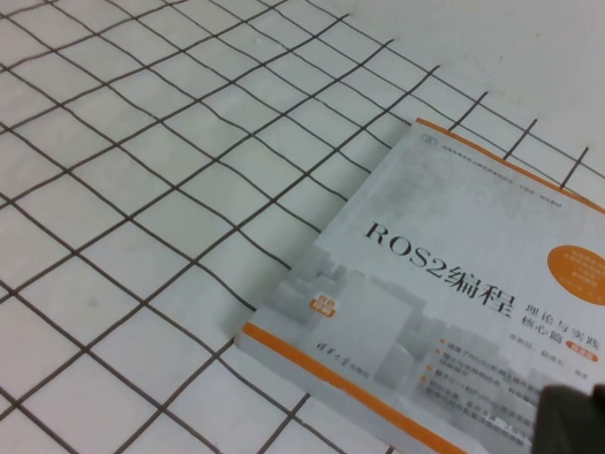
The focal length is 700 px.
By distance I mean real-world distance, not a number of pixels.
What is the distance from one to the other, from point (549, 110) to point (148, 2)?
13.60 inches

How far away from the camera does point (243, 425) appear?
0.342 metres

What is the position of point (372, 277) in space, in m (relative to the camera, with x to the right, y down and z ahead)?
(0.042, 0.030, 0.411)

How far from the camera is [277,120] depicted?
0.514 metres

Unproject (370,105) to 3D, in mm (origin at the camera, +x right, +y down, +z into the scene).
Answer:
(54, -97, 560)

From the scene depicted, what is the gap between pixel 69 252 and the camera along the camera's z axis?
0.385 metres

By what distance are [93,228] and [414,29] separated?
36.2 centimetres

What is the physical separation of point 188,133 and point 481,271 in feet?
0.702

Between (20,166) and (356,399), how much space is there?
0.238 meters

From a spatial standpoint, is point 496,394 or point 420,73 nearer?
point 496,394

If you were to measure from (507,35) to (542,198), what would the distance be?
15.8 centimetres

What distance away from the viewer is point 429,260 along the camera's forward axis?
43.3 centimetres

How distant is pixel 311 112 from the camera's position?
532 mm

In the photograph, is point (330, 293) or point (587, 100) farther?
point (587, 100)

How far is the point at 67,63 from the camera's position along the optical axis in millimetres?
492

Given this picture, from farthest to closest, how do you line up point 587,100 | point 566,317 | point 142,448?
point 587,100
point 566,317
point 142,448

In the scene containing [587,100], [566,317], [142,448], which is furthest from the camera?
[587,100]

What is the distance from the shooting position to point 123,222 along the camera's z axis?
16.08 inches

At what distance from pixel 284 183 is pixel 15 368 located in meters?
0.207

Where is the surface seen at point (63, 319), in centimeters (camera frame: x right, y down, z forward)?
(-12.1, 4.7, 35.6)

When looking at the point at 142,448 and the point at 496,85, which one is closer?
the point at 142,448

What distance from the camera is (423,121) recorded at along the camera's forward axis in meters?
0.544

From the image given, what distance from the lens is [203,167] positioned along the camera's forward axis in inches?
18.05
